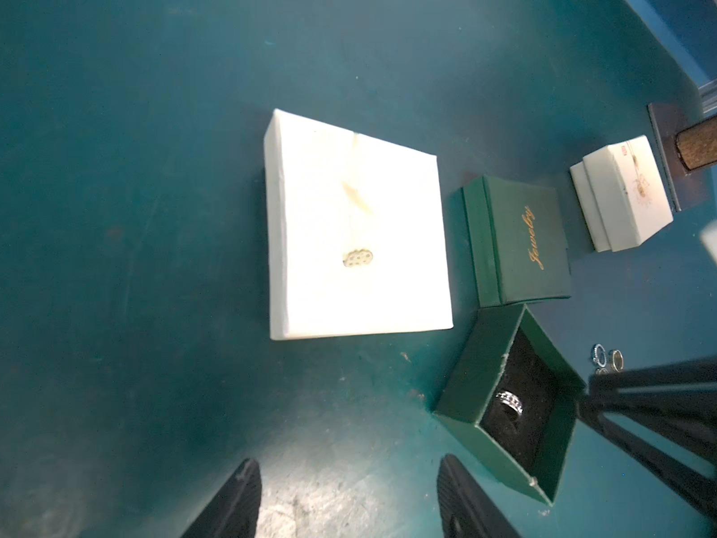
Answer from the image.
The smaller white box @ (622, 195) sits 0.269 metres from the camera.
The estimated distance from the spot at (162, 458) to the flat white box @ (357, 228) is 0.118 metres.
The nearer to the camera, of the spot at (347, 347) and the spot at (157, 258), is the spot at (157, 258).
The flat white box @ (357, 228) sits 0.132 metres from the camera.
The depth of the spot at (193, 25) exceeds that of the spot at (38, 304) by 0.044 metres.
